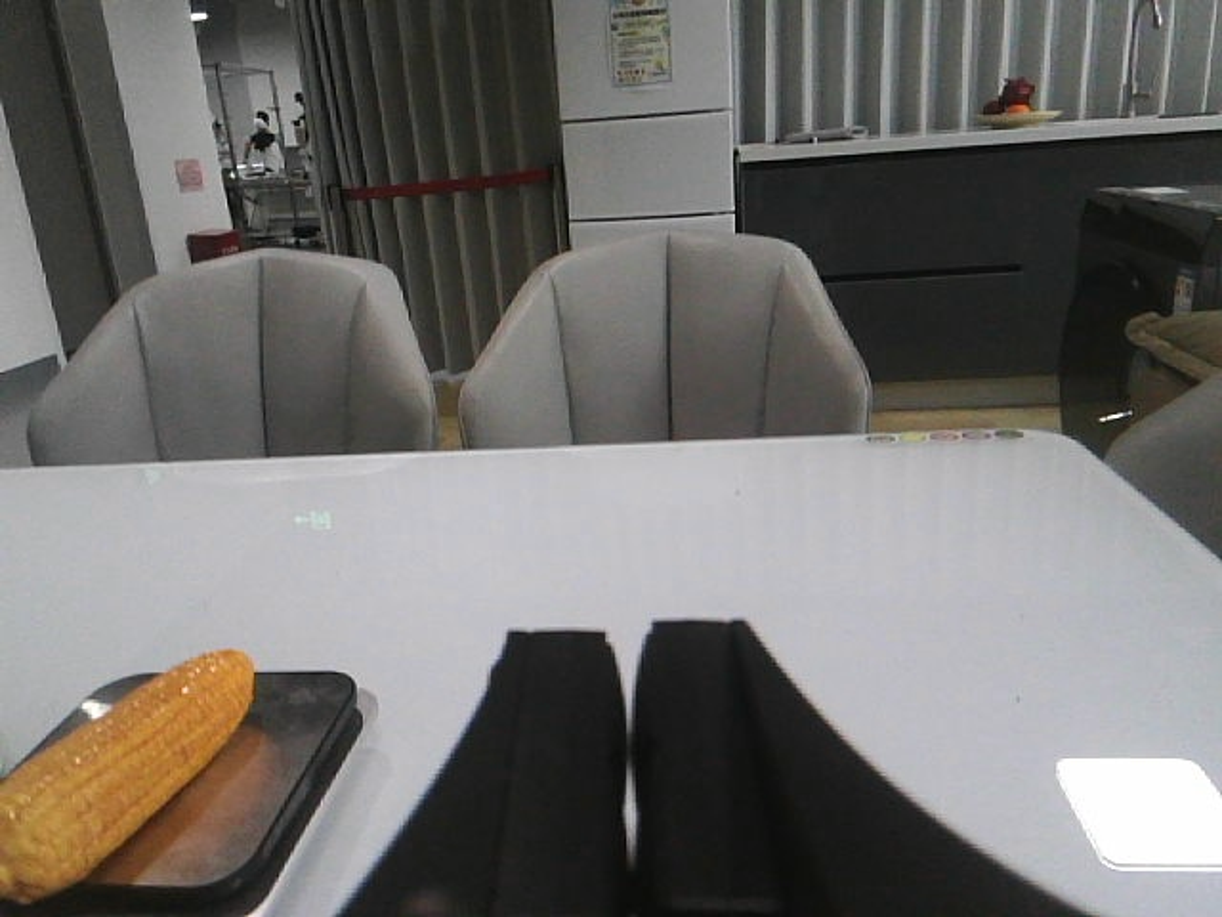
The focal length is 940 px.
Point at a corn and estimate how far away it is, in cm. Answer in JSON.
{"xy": [90, 788], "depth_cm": 35.2}
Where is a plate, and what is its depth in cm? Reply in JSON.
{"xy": [218, 841], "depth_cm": 36.7}
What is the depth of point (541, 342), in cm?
117.6
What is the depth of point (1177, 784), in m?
0.415
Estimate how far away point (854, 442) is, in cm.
87.1
